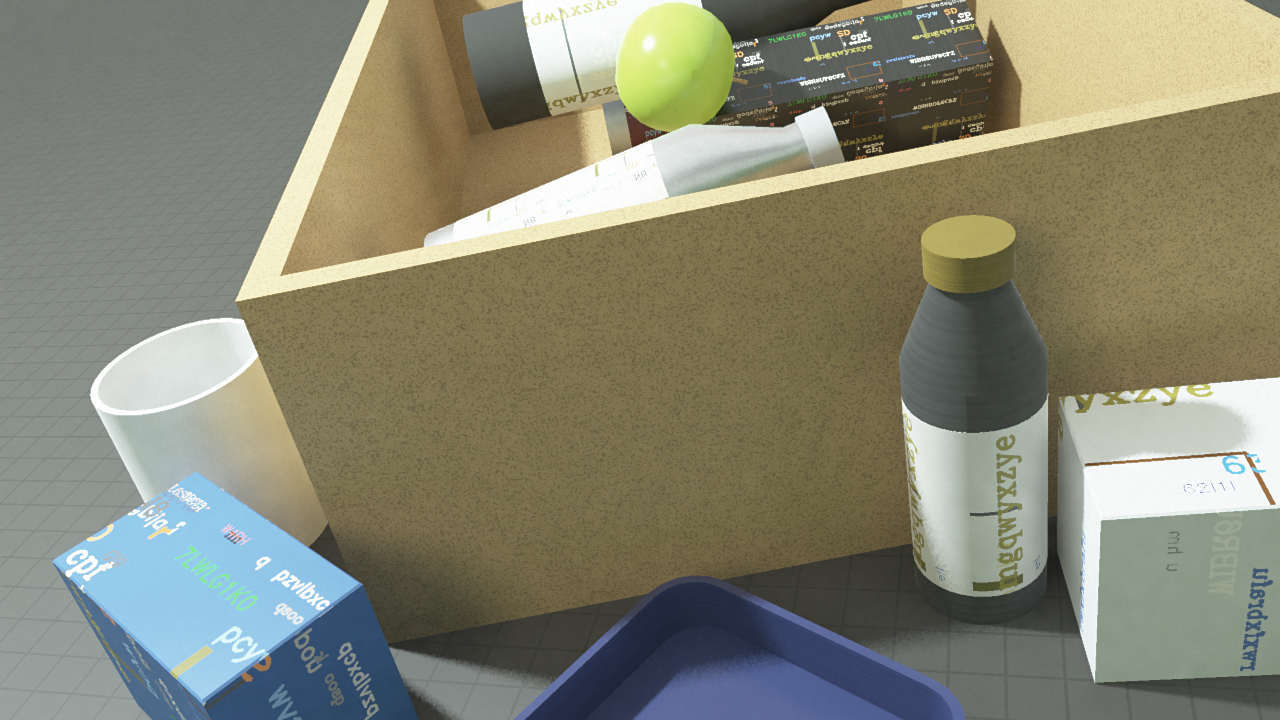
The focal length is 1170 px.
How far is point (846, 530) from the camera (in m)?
0.485
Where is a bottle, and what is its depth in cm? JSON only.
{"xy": [976, 428], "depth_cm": 39.8}
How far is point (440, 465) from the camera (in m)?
0.452
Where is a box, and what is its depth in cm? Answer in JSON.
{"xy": [230, 616], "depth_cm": 40.4}
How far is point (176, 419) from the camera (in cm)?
50.3
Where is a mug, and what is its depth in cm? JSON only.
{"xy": [207, 424], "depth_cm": 50.9}
